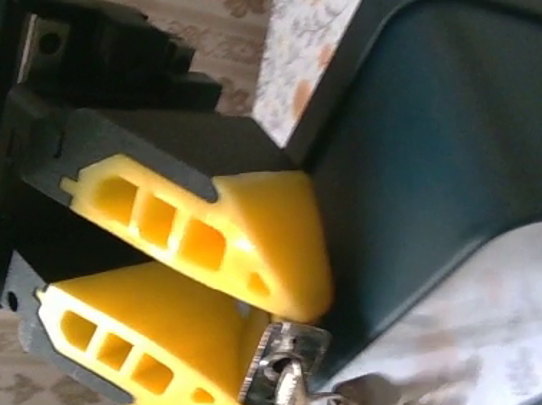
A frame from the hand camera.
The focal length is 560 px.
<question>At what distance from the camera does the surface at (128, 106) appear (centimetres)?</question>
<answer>15.8 centimetres</answer>
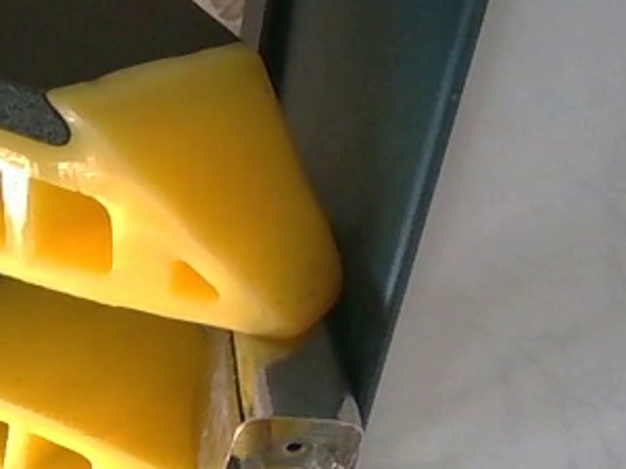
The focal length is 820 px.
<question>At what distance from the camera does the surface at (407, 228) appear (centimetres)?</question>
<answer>9.1 centimetres</answer>
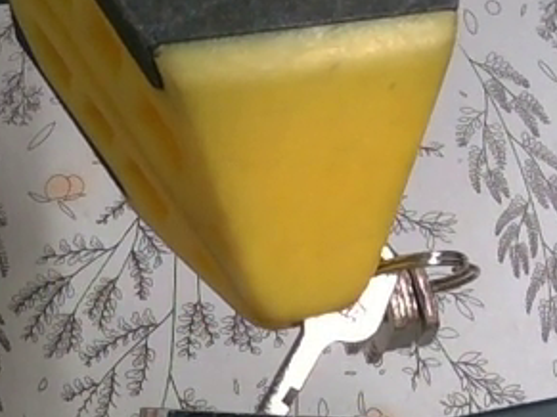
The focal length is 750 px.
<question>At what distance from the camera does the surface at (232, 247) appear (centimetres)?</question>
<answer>8.7 centimetres</answer>
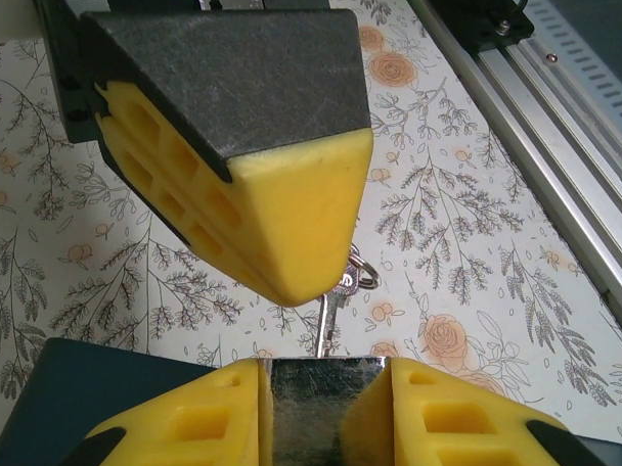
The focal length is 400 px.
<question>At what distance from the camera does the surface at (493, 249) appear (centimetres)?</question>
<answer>26.6 centimetres</answer>
